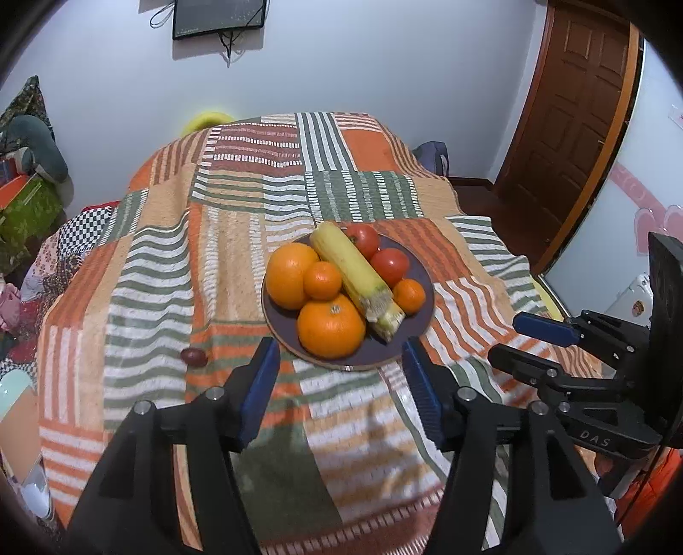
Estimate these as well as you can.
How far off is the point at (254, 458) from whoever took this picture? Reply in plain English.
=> The range from the camera to the point at (254, 458) is 0.165 m.
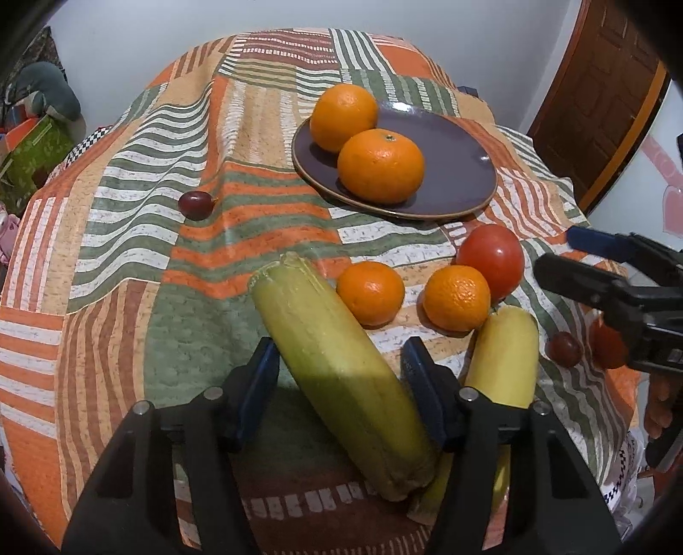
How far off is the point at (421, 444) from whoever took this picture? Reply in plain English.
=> The range from the camera to the point at (421, 444) is 0.078 m.
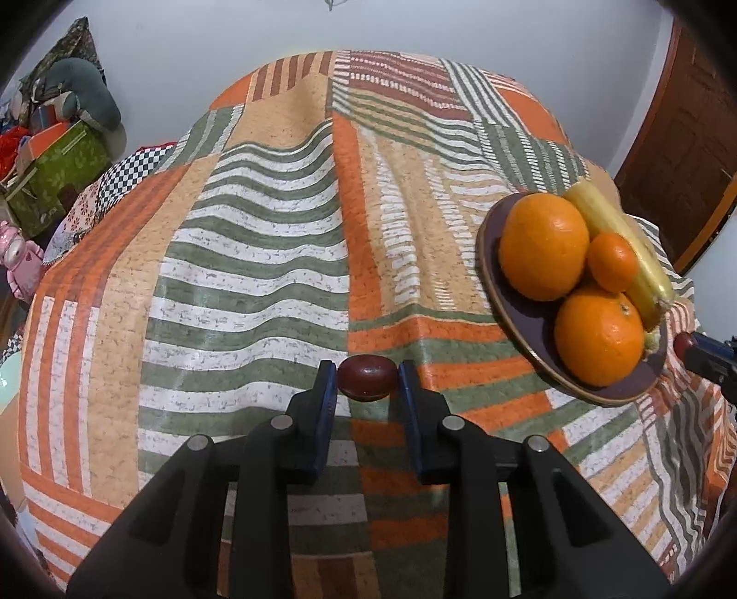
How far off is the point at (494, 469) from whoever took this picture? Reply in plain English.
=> The range from the camera to the point at (494, 469) is 0.057 m.
